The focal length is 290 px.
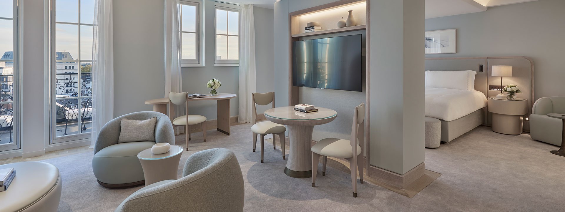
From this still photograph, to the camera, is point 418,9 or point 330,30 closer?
point 418,9

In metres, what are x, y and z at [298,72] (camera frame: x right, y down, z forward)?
(0.23, -0.48, 4.12)

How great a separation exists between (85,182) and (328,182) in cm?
251

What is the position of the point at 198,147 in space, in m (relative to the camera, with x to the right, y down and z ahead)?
(-1.30, 0.64, 4.38)

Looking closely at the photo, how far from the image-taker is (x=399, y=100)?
2752 millimetres

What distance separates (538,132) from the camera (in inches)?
177

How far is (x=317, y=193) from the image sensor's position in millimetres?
2705

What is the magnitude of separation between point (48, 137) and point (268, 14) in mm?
4558

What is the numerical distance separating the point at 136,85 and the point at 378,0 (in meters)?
3.91

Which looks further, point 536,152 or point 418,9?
point 536,152

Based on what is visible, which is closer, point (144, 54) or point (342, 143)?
point (342, 143)

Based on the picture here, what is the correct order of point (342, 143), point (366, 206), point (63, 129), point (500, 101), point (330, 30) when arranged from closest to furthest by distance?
point (366, 206), point (342, 143), point (330, 30), point (63, 129), point (500, 101)

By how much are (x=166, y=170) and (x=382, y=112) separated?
6.99 ft

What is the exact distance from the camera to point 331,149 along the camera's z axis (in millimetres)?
2713

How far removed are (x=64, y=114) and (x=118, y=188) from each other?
228 cm

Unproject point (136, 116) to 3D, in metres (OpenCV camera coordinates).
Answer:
(-1.67, 0.12, 3.26)

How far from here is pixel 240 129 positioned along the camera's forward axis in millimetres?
5512

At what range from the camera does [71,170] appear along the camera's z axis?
3.30 meters

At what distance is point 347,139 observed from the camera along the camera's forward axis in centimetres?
367

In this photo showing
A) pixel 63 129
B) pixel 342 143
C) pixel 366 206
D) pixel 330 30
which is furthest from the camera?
pixel 63 129

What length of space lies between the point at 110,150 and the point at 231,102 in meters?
3.41

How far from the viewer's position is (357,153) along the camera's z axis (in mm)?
2609

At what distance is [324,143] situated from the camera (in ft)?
9.48
